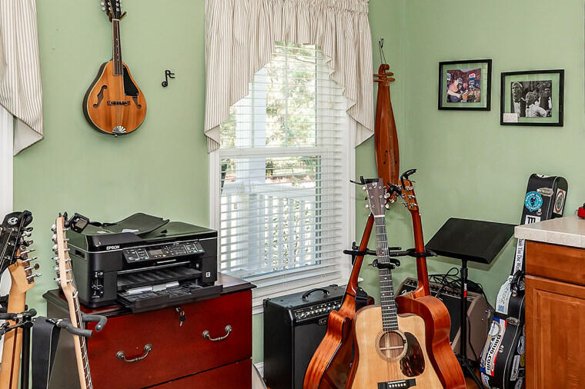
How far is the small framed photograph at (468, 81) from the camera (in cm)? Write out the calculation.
Edge pixels: (438, 83), (491, 83)
Real size ≈ 34.8 cm
Apparent size = 491 - 438 = 53 px
Focal length ≈ 510 px
Depth = focal length * real size / apparent size = 510 * 34.8 / 53 = 334.9 cm
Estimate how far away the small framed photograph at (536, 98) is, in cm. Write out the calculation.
Edge pixels: (500, 98), (563, 98)
Real size ≈ 36.1 cm
Apparent size = 563 - 500 = 63 px
Depth = focal length * real size / apparent size = 510 * 36.1 / 63 = 292.2 cm
